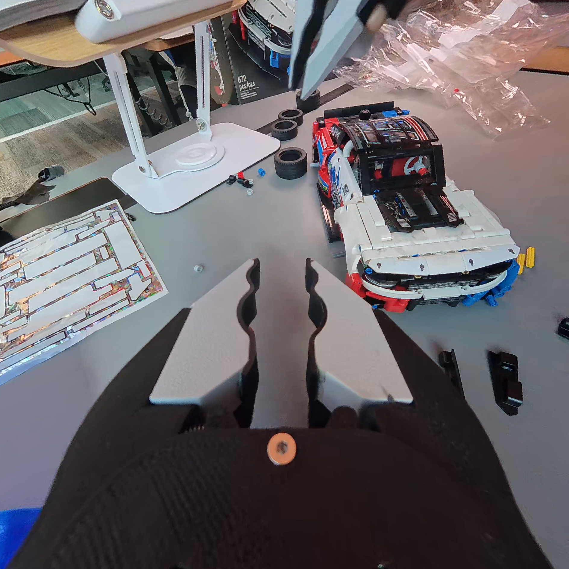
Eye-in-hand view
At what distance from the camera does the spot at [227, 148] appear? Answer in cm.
38.0 centimeters
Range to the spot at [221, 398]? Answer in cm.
6.6 centimeters
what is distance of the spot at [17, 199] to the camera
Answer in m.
0.340 meters
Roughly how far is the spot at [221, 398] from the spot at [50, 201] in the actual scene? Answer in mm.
442 millimeters
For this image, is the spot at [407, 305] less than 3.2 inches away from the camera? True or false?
False
